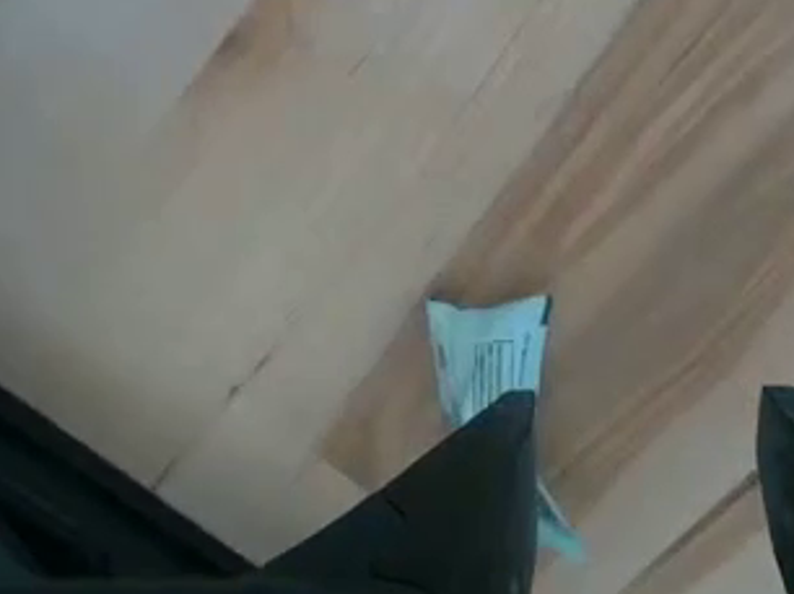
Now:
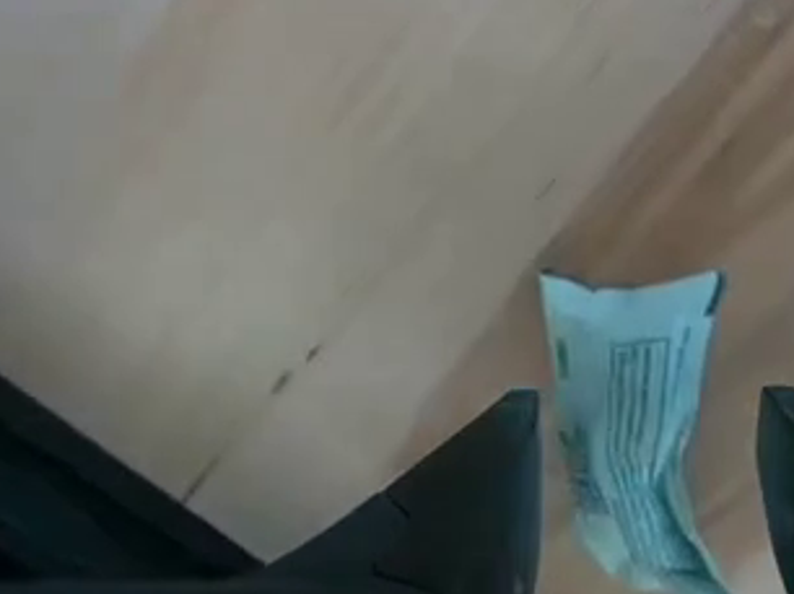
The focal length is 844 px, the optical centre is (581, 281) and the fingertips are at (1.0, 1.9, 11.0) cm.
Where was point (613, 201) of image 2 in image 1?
[476, 248]
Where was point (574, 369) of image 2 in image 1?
[450, 364]
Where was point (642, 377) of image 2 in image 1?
[496, 368]
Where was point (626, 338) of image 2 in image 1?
[485, 341]
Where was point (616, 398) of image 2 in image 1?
[479, 383]
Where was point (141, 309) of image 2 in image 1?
[122, 343]
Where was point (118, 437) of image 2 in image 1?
[101, 440]
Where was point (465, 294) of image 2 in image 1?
[373, 316]
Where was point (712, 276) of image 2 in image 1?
[543, 298]
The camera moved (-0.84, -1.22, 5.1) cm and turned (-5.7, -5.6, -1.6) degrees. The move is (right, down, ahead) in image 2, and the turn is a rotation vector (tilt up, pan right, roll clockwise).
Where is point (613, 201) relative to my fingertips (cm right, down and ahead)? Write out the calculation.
Match in image 1: (476, 248)
Lens distortion: small
With the camera's turn undone = (476, 248) rotated by (5.7, 5.6, 1.6) degrees = (561, 162)
Shift in x = 561 - 613 = -52 px
Pixels from centre = 561 - 581 = -20 px
Depth = (focal length × move right - pixels from centre × move ahead) / shift = (844 × (-0.84) - (-20) × 5.1) / (-52) = (-708.96 - (-102)) / (-52) = -606.96 / (-52) = 11.7 cm
Right of the camera = (x - centre x) × depth / focal length = (613 - 581) × 11.7 / 844 = 0.4 cm
Down from the camera = (y - centre y) × depth / focal length = (201 - 281) × 11.7 / 844 = -1.1 cm
From the fingertips = (right, down, depth) - fingertips = (0.4, -1.1, 11.7) - (1.0, 1.9, 11.0) = (-0.6, -3.0, 0.7) cm
Between the fingers? no
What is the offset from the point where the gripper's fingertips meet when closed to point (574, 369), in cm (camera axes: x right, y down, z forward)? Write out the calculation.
Match in image 1: (450, 364)
Lens distortion: small
With the camera's turn undone = (450, 364) rotated by (5.7, 5.6, 1.6) degrees = (533, 277)
Shift in y = 277 - 369 = -92 px
Pixels from centre = 277 - 281 = -4 px
Depth = (focal length × move down - pixels from centre × move ahead) / shift = (844 × (-1.22) - (-4) × 5.1) / (-92) = (-1029.68 - (-20.4)) / (-92) = -1009.28 / (-92) = 11.0 cm
Right of the camera = (x - centre x) × depth / focal length = (574 - 581) × 11.0 / 844 = -0.1 cm
Down from the camera = (y - centre y) × depth / focal length = (369 - 281) × 11.0 / 844 = 1.1 cm
From the fingertips = (right, down, depth) - fingertips = (-0.1, 1.1, 11.0) - (1.0, 1.9, 11.0) = (-1.1, -0.8, 0.0) cm
Between the fingers? yes
